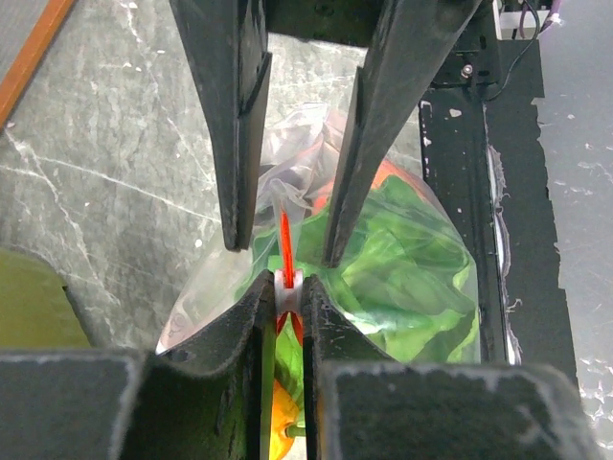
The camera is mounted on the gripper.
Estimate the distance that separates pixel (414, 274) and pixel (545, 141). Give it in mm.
308 mm
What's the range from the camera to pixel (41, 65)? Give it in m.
0.476 m
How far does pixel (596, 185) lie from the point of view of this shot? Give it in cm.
38.4 cm
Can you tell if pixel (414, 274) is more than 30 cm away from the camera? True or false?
false
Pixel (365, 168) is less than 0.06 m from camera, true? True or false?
false
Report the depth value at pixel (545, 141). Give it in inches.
15.6 in
